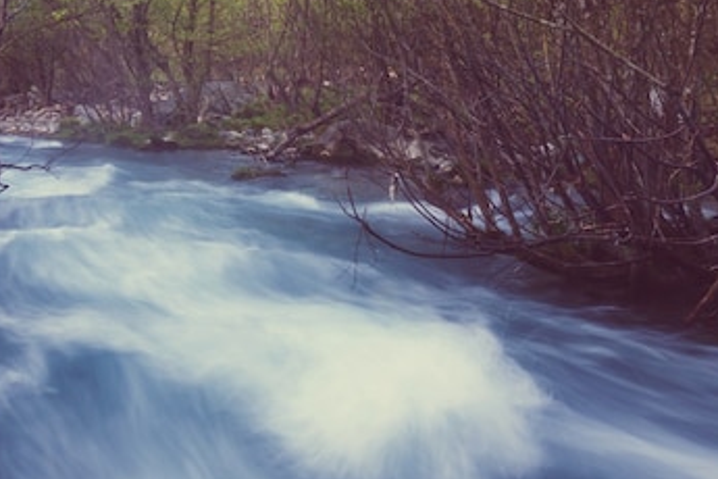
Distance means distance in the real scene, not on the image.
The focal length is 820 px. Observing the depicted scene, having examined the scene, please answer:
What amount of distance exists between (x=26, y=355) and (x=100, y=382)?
2.99 feet

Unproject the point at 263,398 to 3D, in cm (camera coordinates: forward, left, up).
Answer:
(625, 75, -124)

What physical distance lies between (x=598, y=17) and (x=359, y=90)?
181 inches

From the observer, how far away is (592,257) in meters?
8.38

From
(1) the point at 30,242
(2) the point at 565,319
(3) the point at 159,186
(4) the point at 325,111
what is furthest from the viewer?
(4) the point at 325,111

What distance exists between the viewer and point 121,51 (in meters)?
20.5

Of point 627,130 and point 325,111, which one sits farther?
point 325,111

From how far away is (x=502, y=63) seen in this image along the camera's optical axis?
7.34m

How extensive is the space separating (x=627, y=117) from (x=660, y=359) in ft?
6.66

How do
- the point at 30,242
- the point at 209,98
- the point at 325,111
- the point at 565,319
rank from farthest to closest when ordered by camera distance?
the point at 209,98 > the point at 325,111 > the point at 30,242 > the point at 565,319

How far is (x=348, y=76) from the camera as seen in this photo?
46.5ft

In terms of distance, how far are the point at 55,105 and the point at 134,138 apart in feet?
20.0

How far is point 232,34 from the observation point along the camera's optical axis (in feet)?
70.8

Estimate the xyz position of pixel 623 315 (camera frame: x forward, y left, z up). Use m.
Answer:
(7.90, -2.44, -0.72)

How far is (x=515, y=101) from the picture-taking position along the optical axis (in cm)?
744

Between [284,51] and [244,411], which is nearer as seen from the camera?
[244,411]

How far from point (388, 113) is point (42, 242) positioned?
5388 millimetres

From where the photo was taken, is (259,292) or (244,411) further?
(259,292)

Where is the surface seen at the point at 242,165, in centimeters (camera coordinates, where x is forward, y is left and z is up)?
(1664, 240, 150)

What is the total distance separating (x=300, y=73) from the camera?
19.8 meters

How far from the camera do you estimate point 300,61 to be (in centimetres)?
1965

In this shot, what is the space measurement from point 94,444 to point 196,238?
5.55 meters

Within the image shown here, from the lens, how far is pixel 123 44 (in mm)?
20569
